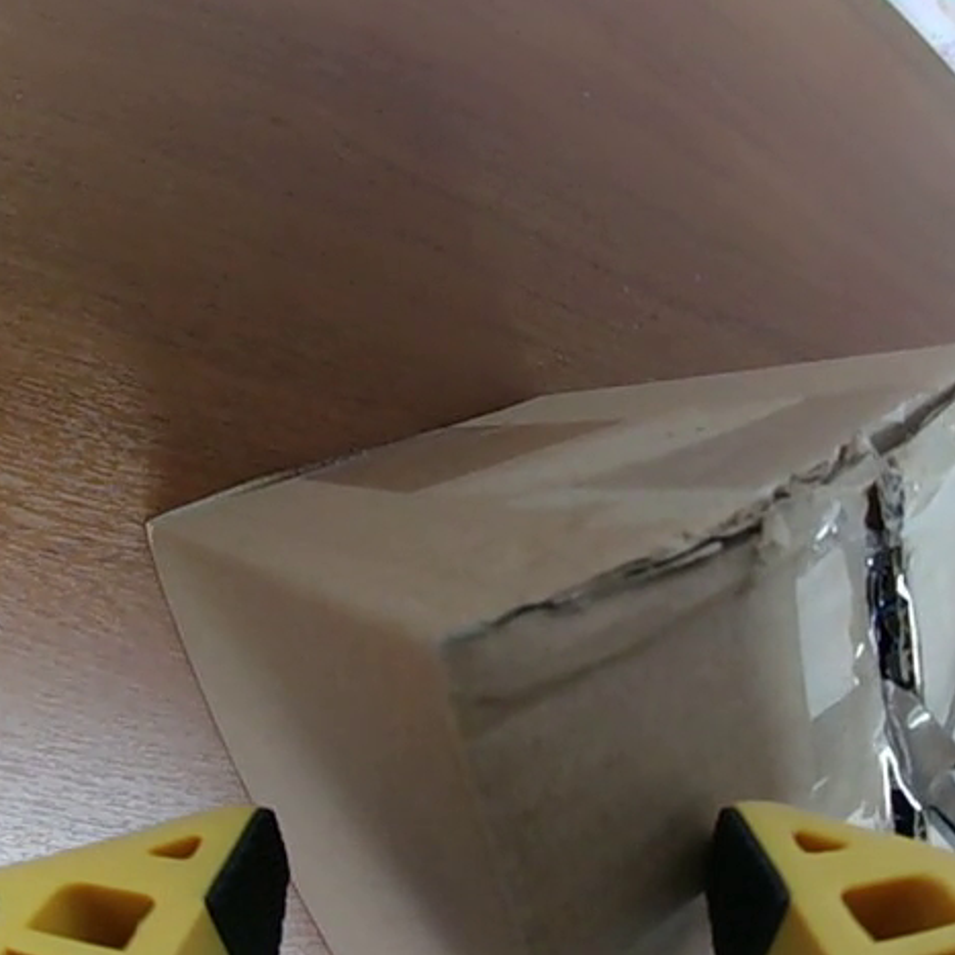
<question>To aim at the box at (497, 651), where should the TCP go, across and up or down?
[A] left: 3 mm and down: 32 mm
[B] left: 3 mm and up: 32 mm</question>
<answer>[B]</answer>
